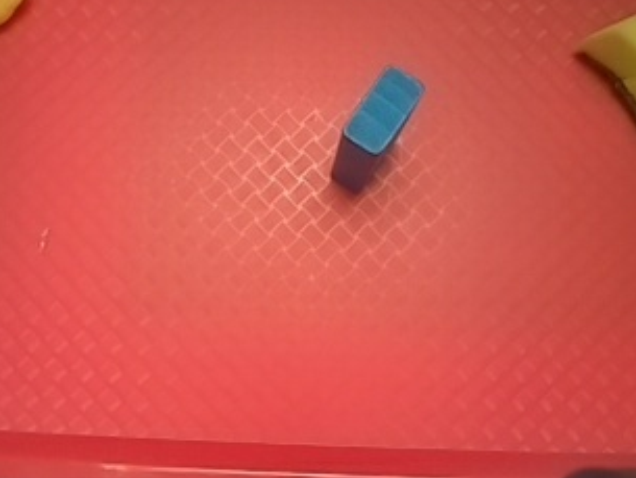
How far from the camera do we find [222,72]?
0.977 ft

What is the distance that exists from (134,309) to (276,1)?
14.7cm

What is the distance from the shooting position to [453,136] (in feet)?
0.987

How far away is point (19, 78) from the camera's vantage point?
0.962 ft

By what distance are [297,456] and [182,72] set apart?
16.8cm

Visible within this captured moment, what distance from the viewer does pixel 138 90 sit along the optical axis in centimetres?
29.4

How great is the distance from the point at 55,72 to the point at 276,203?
11.3 centimetres

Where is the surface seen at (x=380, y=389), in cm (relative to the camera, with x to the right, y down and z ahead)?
(2.6, 6.1, 28.2)

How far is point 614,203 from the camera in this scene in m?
0.302

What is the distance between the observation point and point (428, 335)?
0.941ft

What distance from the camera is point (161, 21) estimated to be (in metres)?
0.300

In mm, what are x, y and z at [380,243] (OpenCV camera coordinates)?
(26, 2, 292)

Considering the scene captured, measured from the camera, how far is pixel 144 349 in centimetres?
27.8

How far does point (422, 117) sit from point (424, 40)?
0.034 metres

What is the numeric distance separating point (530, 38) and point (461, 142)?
57 mm

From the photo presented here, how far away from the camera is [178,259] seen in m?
0.284

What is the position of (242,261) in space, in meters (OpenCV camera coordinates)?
(-0.031, 0.009, 0.286)

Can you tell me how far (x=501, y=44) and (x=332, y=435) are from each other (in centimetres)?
18.2
